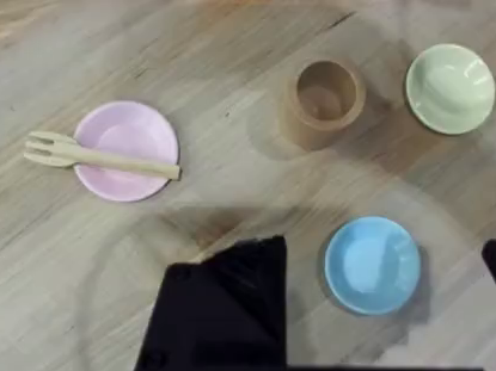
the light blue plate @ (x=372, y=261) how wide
Around 79 millimeters across.

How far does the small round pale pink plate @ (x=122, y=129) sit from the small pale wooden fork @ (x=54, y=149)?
I'd say 51 millimeters.

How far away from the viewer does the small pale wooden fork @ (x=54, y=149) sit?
It's about 321 millimeters away.

